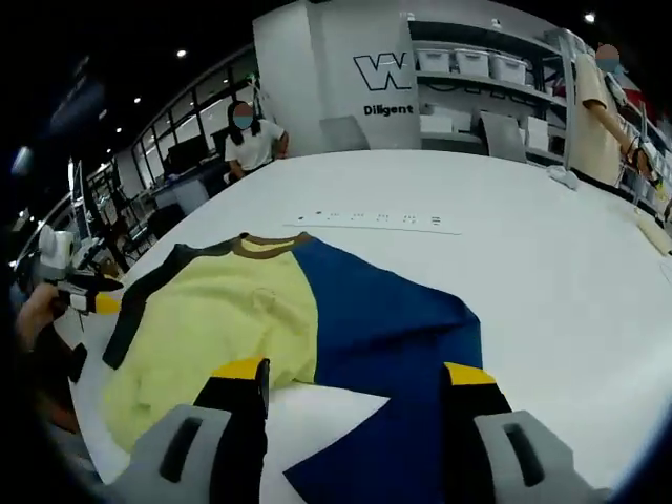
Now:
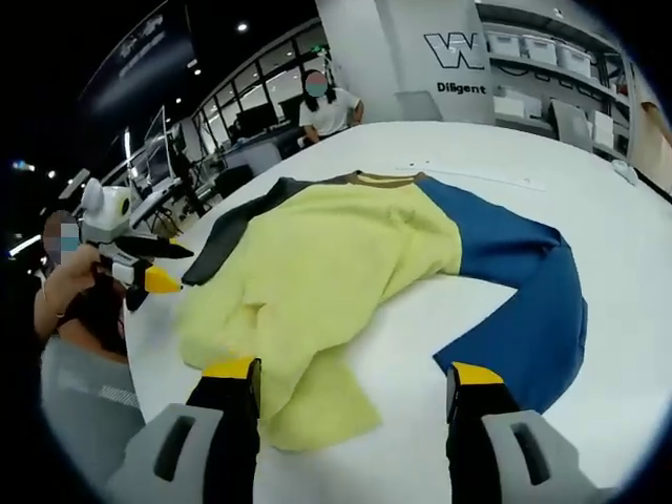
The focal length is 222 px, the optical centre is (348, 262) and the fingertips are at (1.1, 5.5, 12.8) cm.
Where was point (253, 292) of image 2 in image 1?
[146, 388]
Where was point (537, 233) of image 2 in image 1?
[429, 312]
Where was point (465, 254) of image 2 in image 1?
[322, 357]
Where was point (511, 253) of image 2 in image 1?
[386, 349]
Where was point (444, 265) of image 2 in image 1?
[296, 373]
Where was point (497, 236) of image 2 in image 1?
[370, 324]
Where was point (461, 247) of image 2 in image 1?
[316, 347]
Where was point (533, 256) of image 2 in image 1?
[419, 347]
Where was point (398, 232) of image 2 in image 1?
[259, 324]
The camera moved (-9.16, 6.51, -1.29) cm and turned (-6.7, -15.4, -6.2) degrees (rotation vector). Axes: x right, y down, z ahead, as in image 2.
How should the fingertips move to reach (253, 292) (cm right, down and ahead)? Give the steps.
In image 1: (146, 388)
Lens distortion: too large to triangulate
Depth by eye ≈ 22.8 cm
Right of the camera ≈ -10.5 cm
Down from the camera ≈ 3.3 cm
From the fingertips = (right, down, depth) - fingertips = (-10.5, 3.3, 22.8) - (1.1, 5.5, 12.8) = (-11.6, -2.2, 10.0) cm
Between the fingers? no
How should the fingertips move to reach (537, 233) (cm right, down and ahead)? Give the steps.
In image 1: (429, 312)
Lens distortion: too large to triangulate
Depth by eye ≈ 17.9 cm
Right of the camera ≈ 21.0 cm
Down from the camera ≈ -3.3 cm
From the fingertips = (right, down, depth) - fingertips = (21.0, -3.3, 17.9) - (1.1, 5.5, 12.8) = (19.9, -8.8, 5.1) cm
Between the fingers? no
